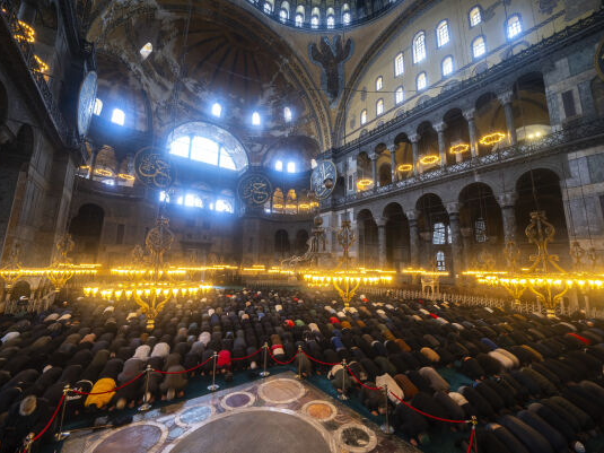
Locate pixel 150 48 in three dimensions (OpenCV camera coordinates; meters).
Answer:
(-11.14, -13.23, 18.79)

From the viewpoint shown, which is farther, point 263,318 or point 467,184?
point 467,184

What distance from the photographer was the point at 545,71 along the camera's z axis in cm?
1114

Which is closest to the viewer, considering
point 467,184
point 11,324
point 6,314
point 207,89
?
point 11,324

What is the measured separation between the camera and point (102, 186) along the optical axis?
17.8 meters

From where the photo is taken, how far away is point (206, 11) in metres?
19.5

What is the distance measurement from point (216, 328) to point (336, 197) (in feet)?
58.7

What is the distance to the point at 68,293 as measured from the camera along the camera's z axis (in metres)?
12.0

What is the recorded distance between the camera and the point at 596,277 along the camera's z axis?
6219 mm

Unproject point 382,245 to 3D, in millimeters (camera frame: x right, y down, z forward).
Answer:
(5796, 1365, 17513)

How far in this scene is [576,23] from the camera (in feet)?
33.9

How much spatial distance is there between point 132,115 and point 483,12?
81.8 feet

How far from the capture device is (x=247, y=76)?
2485 cm

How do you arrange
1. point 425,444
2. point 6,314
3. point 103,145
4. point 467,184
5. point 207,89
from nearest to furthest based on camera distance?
point 425,444 < point 6,314 < point 467,184 < point 103,145 < point 207,89

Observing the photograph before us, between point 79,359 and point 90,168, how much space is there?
19051mm

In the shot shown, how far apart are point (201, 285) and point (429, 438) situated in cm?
497

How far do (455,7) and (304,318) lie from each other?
20906 mm

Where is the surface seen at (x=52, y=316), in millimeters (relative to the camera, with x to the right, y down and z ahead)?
(-6936, 2518, 7183)

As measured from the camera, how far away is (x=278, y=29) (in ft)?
70.4

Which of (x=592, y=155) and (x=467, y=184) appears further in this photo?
(x=467, y=184)

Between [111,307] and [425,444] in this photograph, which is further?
[111,307]

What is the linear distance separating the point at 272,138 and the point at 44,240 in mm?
19859

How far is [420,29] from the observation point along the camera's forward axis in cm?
1746
